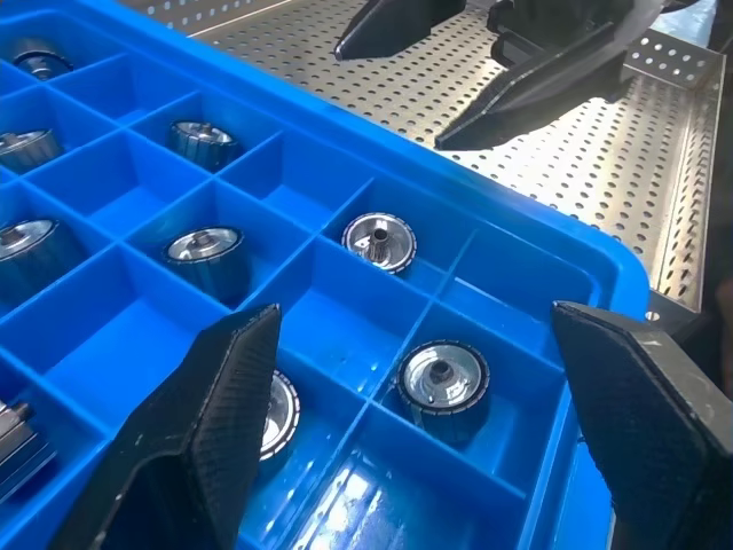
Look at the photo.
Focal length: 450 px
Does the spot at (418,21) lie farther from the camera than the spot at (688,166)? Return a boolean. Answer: false
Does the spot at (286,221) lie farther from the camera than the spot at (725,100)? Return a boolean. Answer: false
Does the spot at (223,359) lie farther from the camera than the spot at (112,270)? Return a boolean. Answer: false
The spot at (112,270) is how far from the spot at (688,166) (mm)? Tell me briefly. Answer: I'd say 433 mm.
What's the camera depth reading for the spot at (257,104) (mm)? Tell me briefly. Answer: Somewhere near 228 mm.
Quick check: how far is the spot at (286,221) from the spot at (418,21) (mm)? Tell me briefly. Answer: 104 mm
